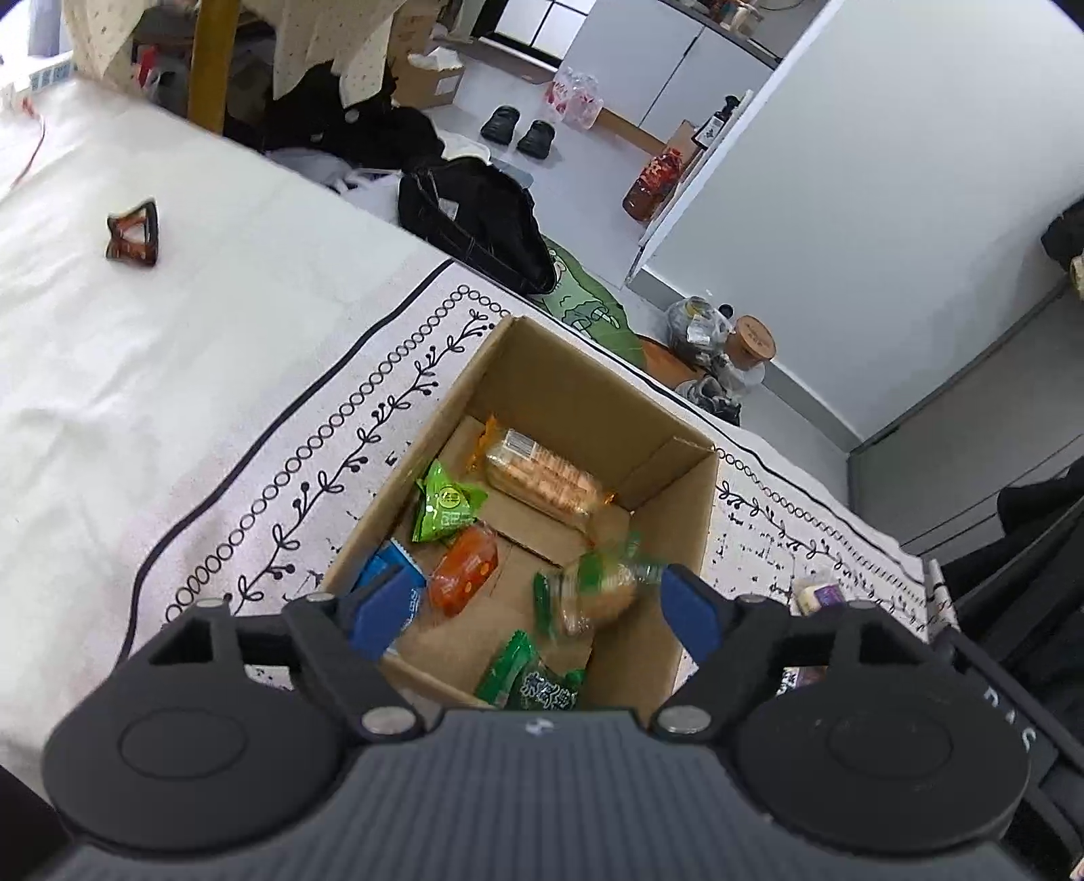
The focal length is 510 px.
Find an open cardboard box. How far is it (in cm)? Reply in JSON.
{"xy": [678, 534], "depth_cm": 26.8}
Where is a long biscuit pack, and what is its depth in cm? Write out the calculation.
Pixel: (542, 478)
Edge pixels: (485, 449), (600, 509)
Size in pixels = √((600 − 485)² + (509 − 449)²) = 130 px
Actual size ≈ 7.9 cm
Depth = focal length × actual size ÷ size in pixels = 510 × 7.9 ÷ 130 = 31.0 cm
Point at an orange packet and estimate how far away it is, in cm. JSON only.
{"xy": [467, 568], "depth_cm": 25.1}
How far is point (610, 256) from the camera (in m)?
1.33
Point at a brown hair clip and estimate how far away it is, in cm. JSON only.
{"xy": [133, 234], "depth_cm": 28.4}
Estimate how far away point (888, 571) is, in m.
0.43
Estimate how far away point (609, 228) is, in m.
1.41
